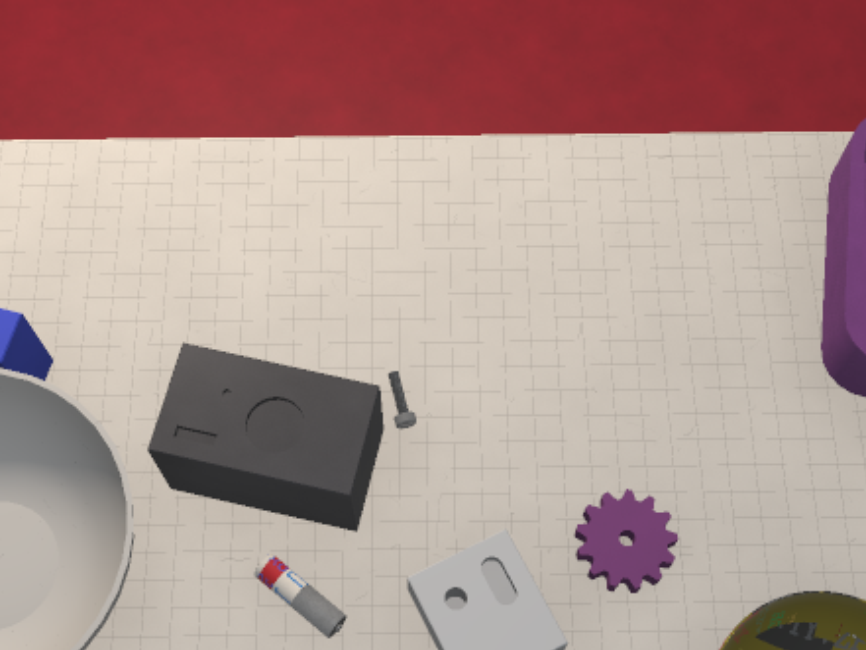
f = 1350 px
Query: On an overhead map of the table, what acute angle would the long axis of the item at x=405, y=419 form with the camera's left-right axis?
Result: about 76 deg
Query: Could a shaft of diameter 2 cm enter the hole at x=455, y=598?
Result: no
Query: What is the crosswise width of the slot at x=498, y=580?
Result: about 1 cm
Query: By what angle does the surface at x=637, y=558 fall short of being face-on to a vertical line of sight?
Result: about 0 deg
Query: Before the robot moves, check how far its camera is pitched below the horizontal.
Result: about 66 deg
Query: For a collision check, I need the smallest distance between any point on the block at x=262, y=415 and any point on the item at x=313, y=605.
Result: about 2 cm
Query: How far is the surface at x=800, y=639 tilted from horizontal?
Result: about 39 deg
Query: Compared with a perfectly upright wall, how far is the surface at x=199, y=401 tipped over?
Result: about 90 deg
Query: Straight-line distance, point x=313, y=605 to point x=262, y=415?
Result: about 10 cm
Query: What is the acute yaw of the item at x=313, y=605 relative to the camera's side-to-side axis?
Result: about 39 deg
